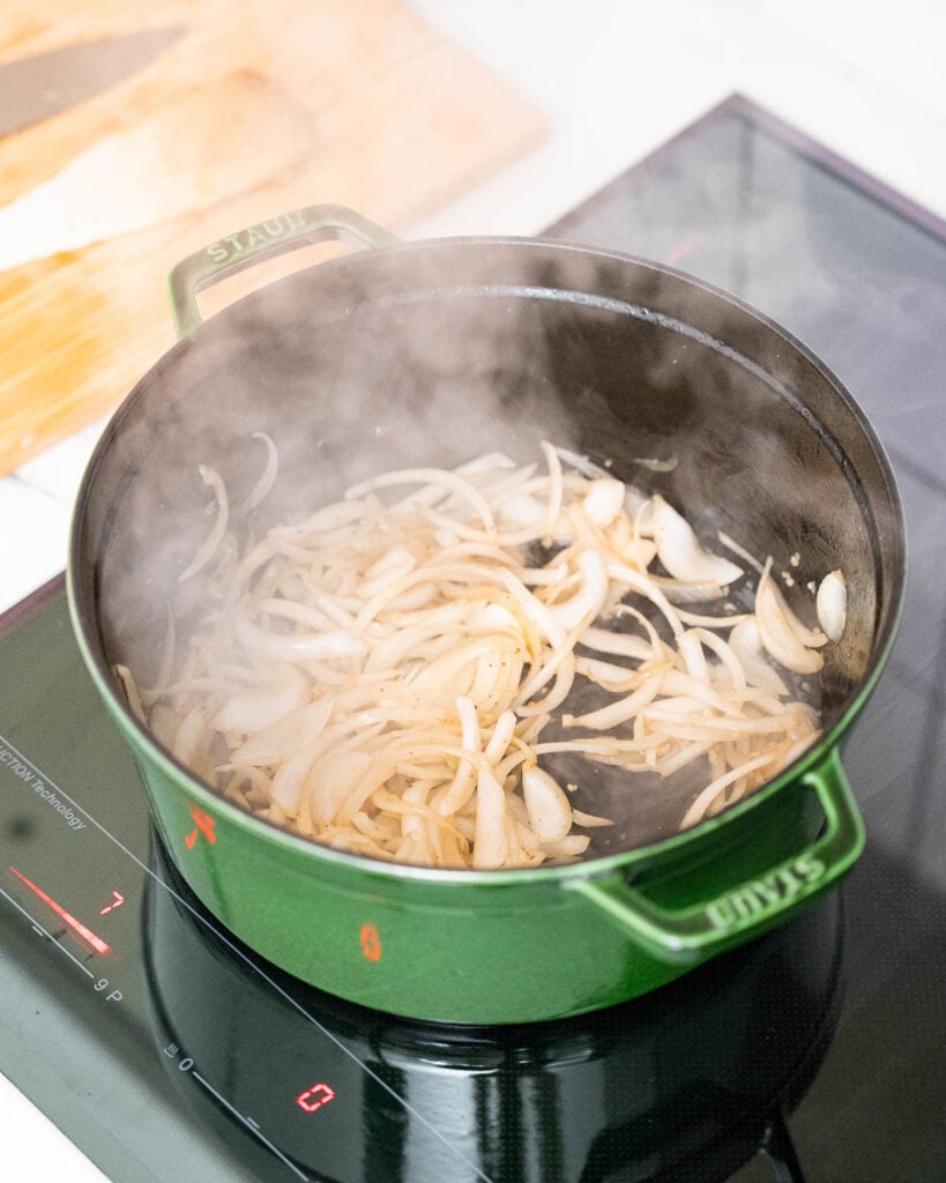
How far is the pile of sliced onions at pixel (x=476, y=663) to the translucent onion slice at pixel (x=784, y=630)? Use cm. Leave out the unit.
10
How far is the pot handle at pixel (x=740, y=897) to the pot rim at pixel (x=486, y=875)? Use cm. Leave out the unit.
6
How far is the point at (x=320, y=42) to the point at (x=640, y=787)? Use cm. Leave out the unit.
34
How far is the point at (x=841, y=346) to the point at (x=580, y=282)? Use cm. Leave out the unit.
12
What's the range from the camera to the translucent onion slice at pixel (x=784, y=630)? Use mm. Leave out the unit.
713
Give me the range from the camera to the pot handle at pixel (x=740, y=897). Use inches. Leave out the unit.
21
